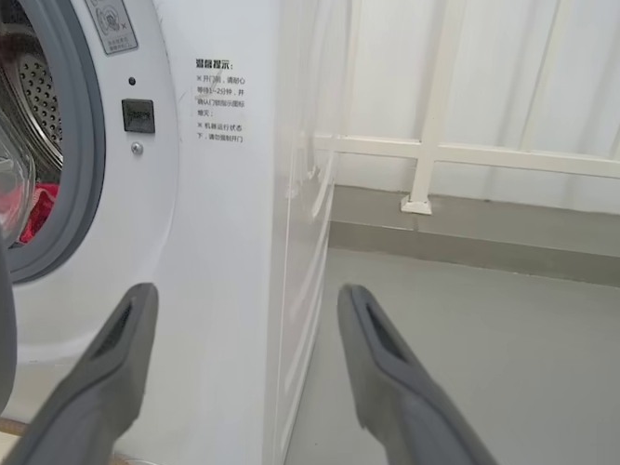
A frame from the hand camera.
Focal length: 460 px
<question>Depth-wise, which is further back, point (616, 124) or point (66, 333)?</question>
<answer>point (616, 124)</answer>
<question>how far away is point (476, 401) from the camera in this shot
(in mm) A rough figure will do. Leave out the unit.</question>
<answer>702</answer>
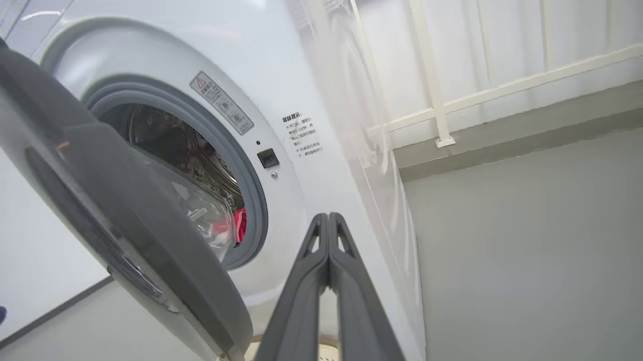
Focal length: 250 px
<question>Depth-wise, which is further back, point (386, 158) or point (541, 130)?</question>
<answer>point (541, 130)</answer>
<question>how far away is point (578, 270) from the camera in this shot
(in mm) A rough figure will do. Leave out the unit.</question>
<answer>444</answer>
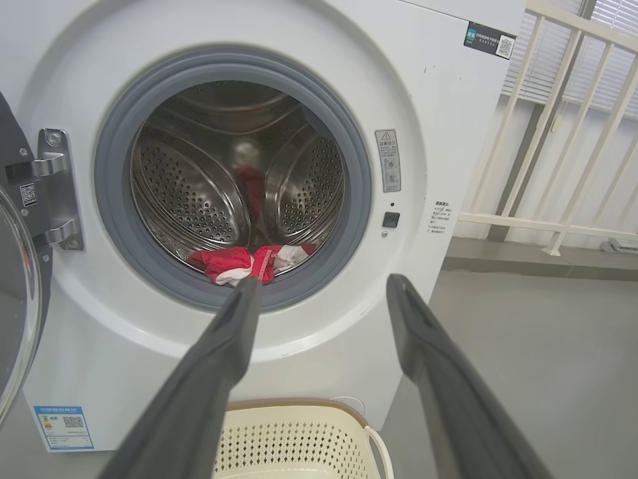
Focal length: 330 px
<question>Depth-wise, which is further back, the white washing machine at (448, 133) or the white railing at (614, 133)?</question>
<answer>white railing</answer>
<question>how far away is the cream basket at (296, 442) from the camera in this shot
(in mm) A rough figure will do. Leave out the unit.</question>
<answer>557</answer>
